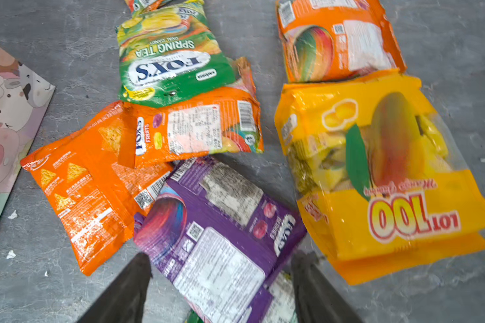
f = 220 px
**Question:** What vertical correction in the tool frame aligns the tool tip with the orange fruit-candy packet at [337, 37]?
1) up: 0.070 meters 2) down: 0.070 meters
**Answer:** 1)

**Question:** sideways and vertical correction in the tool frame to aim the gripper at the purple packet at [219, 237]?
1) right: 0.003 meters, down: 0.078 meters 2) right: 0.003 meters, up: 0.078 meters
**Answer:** 1)

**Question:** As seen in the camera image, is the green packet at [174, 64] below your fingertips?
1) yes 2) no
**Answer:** 2)

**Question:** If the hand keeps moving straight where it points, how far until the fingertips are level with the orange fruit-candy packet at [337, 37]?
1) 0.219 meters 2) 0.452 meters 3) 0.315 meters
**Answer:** 1)

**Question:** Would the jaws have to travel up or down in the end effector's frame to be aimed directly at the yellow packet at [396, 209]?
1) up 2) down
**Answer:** 2)

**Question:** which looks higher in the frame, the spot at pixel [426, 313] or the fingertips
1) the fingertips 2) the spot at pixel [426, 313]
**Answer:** 1)

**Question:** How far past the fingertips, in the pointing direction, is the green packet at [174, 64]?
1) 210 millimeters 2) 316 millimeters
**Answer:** 1)

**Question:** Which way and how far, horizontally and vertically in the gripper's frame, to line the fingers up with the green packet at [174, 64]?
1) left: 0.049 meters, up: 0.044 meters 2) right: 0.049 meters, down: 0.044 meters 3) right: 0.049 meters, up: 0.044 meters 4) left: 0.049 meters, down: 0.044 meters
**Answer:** 1)

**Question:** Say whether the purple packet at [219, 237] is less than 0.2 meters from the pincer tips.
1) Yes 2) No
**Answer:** 1)

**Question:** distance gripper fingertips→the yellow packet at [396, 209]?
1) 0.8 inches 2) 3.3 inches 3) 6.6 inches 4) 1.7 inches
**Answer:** 3)

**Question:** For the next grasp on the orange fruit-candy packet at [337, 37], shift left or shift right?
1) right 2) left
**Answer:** 1)

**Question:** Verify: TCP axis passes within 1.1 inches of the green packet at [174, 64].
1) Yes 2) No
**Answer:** 2)

